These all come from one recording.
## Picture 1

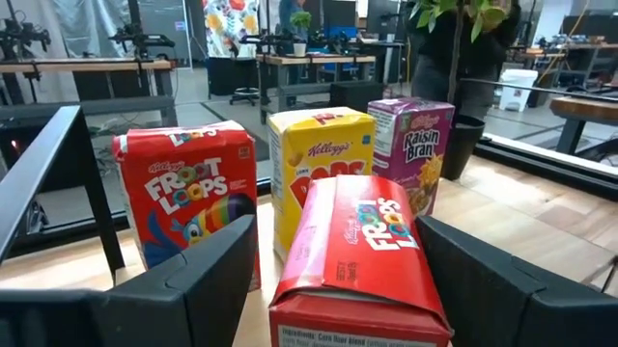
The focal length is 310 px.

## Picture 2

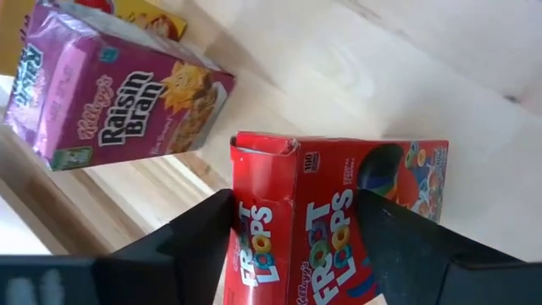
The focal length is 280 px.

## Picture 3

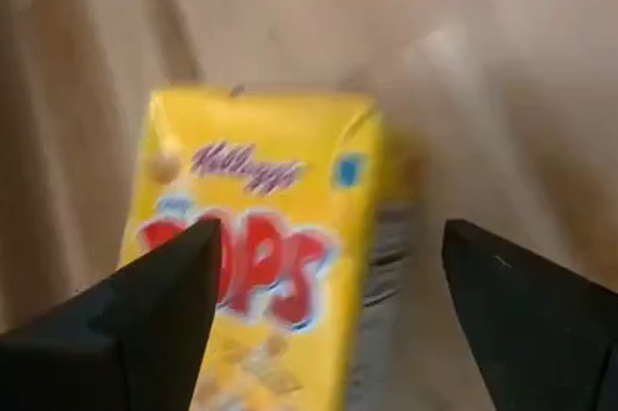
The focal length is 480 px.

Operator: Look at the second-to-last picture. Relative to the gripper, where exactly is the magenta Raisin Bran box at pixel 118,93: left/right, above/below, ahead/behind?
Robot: left by 0.087 meters, up by 0.038 meters, forward by 0.041 meters
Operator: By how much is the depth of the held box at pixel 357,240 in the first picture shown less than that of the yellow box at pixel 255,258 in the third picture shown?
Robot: 0.038 meters
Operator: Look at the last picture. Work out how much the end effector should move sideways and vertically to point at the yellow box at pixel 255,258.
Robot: left by 0.020 meters, down by 0.012 meters
